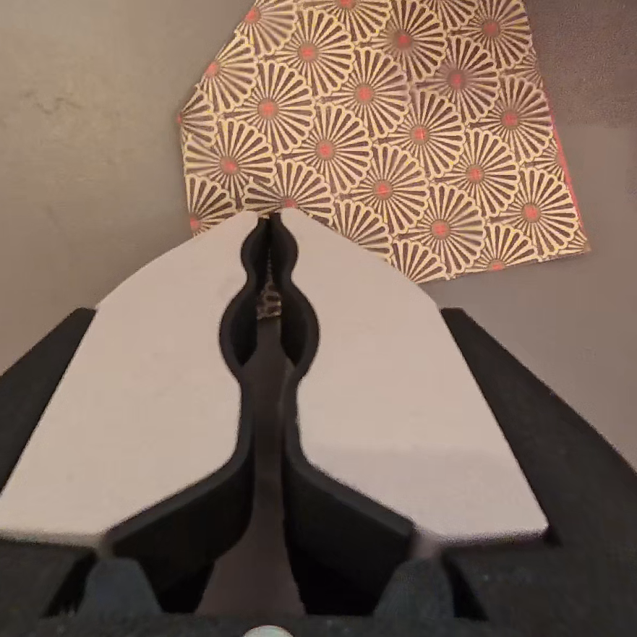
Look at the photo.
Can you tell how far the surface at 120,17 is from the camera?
Looks like 0.138 m.

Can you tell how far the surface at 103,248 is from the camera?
Looks like 0.138 m.

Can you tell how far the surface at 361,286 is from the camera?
Looks like 0.101 m.

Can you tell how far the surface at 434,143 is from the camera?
Looks like 0.153 m.

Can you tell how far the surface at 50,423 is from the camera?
Looks like 0.075 m.

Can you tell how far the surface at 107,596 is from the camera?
Looks like 0.059 m.

